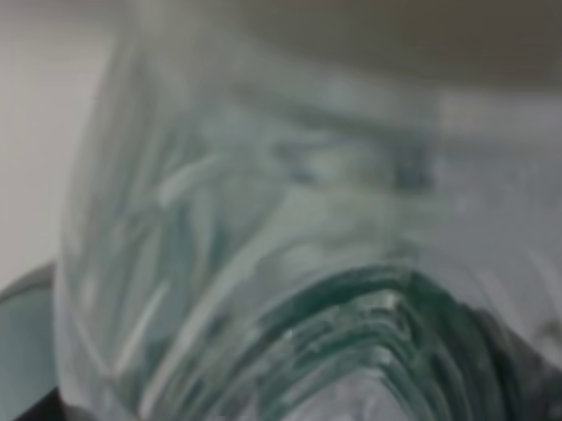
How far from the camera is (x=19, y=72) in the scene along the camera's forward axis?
0.198 meters

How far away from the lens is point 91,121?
230 millimetres

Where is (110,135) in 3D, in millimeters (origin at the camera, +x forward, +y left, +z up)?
(241, 67, 30)

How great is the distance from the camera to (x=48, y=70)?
8.09 inches

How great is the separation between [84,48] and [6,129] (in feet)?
0.124

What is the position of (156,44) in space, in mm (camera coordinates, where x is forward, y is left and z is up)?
(235, 48, 64)

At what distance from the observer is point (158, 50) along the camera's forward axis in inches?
9.35

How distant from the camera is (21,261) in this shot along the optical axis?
0.242 metres

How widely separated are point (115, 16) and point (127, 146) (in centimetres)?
5.5

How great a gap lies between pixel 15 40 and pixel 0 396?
15.9 cm

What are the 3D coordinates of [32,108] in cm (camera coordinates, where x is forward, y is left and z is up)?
(20.8, 8.4, 3.5)

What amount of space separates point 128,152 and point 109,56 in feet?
0.142

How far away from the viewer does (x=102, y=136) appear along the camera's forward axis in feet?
0.781

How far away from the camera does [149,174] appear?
256 mm

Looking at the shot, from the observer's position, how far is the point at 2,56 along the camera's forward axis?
0.192 metres

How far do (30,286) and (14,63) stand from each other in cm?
9.7

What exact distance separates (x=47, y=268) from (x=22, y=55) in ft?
0.309

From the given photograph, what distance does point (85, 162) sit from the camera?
238mm
